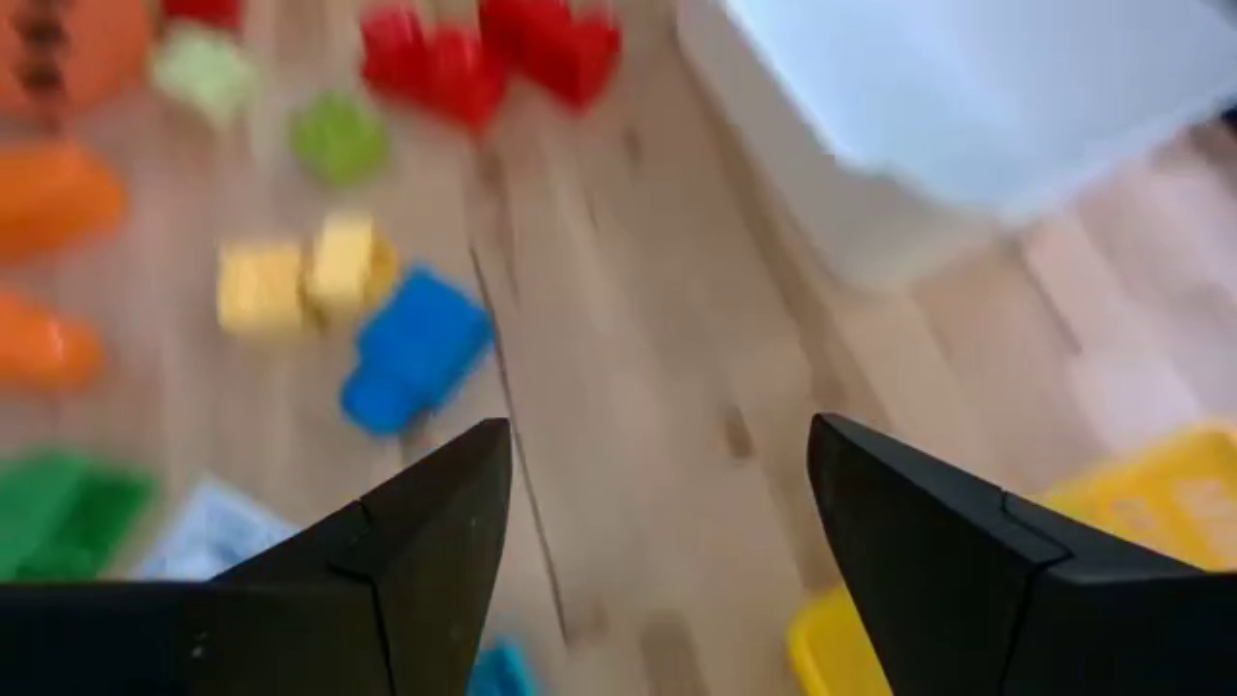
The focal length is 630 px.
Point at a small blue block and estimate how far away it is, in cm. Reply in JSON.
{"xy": [379, 403], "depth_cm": 22.2}
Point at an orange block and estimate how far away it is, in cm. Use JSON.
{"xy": [62, 202], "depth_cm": 25.5}
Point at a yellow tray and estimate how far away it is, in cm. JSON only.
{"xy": [1156, 499], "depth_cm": 20.2}
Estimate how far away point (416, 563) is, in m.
0.07
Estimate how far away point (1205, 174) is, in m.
0.29
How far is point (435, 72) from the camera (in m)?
0.27
